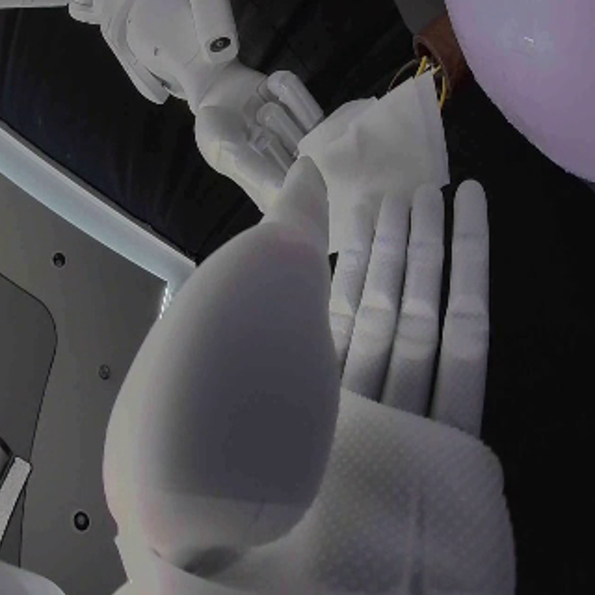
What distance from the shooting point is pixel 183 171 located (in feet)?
3.977

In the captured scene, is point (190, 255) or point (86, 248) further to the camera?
point (190, 255)

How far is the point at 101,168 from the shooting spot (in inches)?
44.63

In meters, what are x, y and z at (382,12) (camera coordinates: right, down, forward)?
(0.352, -0.881, 0.700)

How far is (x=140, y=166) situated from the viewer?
1.159m

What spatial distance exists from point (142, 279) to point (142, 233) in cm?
27.0

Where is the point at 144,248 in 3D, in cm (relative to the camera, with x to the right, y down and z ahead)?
(-101.2, -24.4, 146.1)

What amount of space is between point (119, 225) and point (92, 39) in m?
0.933

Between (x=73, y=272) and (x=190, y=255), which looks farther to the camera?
(x=190, y=255)

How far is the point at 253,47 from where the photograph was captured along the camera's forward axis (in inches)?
32.00

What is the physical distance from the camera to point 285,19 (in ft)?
2.421

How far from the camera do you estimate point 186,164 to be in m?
1.179

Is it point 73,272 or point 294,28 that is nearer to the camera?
point 294,28

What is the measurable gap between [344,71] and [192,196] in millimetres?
990

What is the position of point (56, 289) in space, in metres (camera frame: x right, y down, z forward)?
(-1.283, 0.002, 0.973)

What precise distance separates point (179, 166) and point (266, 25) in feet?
2.437

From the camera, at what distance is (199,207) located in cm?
140.6

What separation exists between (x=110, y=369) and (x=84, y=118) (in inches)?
43.36

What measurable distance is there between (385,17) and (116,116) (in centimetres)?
130.6

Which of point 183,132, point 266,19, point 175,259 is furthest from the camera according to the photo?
point 175,259

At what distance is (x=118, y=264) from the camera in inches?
51.09

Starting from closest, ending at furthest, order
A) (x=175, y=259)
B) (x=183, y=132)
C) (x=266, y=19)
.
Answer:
(x=266, y=19) < (x=183, y=132) < (x=175, y=259)

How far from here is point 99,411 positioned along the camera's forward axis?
1.023 m
